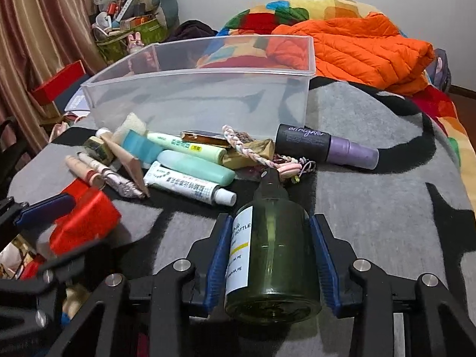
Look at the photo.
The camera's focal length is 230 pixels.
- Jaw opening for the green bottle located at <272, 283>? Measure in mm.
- 36 mm
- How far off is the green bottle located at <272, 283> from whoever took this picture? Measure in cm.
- 7.7 cm
